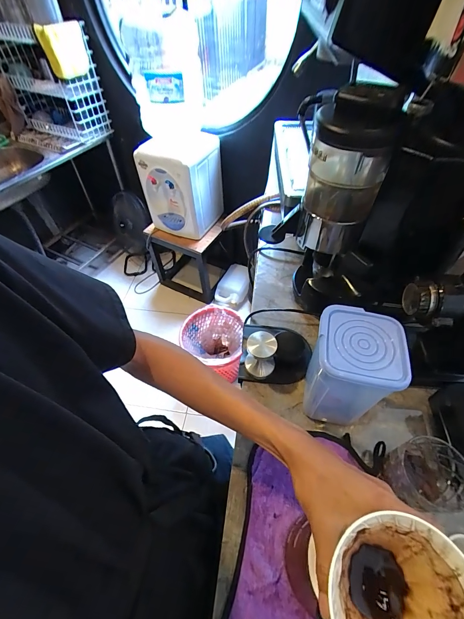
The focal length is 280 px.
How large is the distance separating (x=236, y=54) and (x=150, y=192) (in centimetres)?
170.4

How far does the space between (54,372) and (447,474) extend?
1.676ft

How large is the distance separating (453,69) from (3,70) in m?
1.881

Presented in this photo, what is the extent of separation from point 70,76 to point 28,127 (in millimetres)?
460

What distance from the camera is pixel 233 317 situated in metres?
1.418

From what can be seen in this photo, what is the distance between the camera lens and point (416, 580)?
9.48 inches

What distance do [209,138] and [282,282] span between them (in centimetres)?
101.5

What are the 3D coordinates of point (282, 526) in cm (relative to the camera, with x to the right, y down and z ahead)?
(7.2, 30.6, 39.6)

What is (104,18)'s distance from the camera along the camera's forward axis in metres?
1.125

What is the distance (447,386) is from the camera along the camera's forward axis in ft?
1.648

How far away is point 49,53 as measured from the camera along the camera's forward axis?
3.743 ft

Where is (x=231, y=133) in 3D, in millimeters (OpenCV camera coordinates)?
(-3, -817, 1310)

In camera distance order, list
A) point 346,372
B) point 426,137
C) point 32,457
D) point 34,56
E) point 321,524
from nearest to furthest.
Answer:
point 32,457 < point 321,524 < point 346,372 < point 426,137 < point 34,56

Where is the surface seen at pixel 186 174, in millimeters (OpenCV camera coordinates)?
(-195, -582, 1213)

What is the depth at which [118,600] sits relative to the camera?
0.247m

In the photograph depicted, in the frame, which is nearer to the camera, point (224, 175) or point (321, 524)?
point (321, 524)

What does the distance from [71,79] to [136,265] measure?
42.06 inches

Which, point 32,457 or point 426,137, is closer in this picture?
point 32,457

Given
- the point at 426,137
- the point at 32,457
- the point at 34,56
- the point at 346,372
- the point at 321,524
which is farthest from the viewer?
the point at 34,56

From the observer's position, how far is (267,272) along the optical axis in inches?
28.01

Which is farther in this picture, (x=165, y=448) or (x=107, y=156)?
(x=107, y=156)

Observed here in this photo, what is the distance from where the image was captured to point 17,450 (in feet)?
0.612

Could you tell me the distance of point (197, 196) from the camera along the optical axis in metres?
1.338
